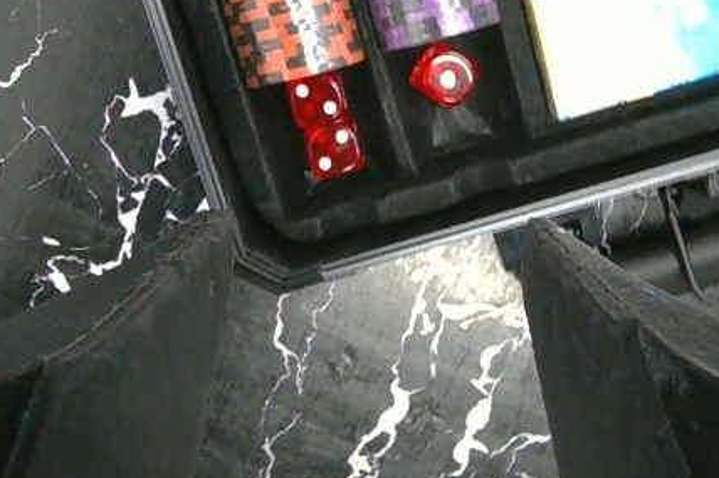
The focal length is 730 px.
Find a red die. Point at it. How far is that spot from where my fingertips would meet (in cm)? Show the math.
Where the fingertips would meet: at (373, 232), depth ≈ 14.9 cm
Red die: at (444, 71), depth ≈ 24.4 cm
Ahead = object depth - fingertip depth = 24.4 - 14.9 = 9.5 cm
Right of the fingertips ≈ 2.2 cm
Down from the fingertips ≈ -4.3 cm
Straight-line distance = √(ahead² + right² + down²) = √(9.5² + 2.2² + (-4.3)²) = 10.7 cm
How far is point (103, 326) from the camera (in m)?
0.09
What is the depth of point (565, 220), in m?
0.23
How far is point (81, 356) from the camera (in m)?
0.08
